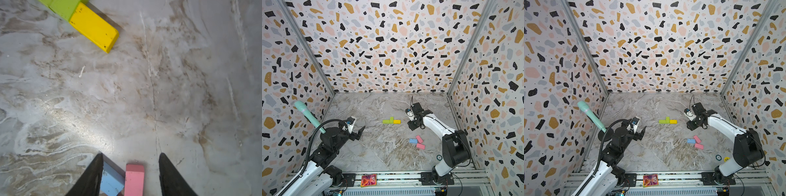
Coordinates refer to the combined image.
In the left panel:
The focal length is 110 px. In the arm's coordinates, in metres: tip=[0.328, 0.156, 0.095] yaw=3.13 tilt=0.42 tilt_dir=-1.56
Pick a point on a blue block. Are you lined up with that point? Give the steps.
Blue block: pixel (111, 181)
Spot straight below the gripper: (132, 128)
Gap right in the picture ~ -0.030 m
Gap up in the picture ~ -0.072 m
Picture right, in the arm's axes = (cos(yaw), sin(yaw)) = (cos(3.13), sin(3.13)) = (-1.000, 0.012)
Picture up, in the arm's axes = (-sin(yaw), cos(yaw)) = (-0.012, -1.000)
Move = gap right * picture right + gap up * picture up = -0.030 * (-1.000, 0.012) + (-0.072) * (-0.012, -1.000) = (0.031, 0.072) m
Goal = tip + move = (0.328, 0.156) + (0.031, 0.072) = (0.359, 0.228) m
Distance to move = sqrt(0.031**2 + 0.072**2) = 0.078 m
Lined up (within 0.02 m)? 0.078 >= 0.02, so no
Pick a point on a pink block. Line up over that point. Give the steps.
Pink block: pixel (134, 179)
Spot straight below the gripper: (132, 128)
Gap right in the picture ~ 0.005 m
Gap up in the picture ~ -0.070 m
Picture right, in the arm's axes = (cos(yaw), sin(yaw)) = (cos(3.13), sin(3.13)) = (-1.000, 0.012)
Picture up, in the arm's axes = (-sin(yaw), cos(yaw)) = (-0.012, -1.000)
Move = gap right * picture right + gap up * picture up = 0.005 * (-1.000, 0.012) + (-0.070) * (-0.012, -1.000) = (-0.004, 0.070) m
Goal = tip + move = (0.328, 0.156) + (-0.004, 0.070) = (0.324, 0.226) m
Distance to move = sqrt((-0.004)**2 + 0.070**2) = 0.070 m
Lined up before the move (within 0.02 m)? 0.070 >= 0.02, so no
